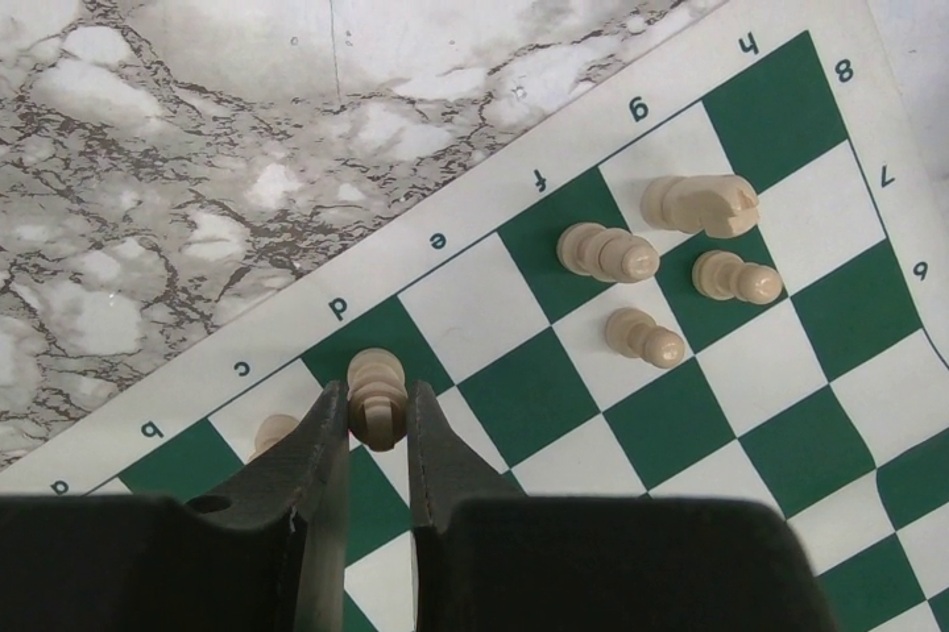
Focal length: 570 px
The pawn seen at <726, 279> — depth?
6.8in.
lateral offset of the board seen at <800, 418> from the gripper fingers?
Right 5.8in.
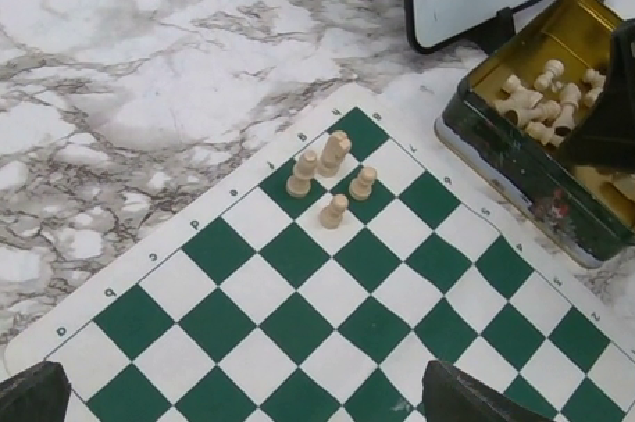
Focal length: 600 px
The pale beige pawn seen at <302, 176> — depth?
16.1in.
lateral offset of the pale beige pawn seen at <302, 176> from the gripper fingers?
Right 1.2in.
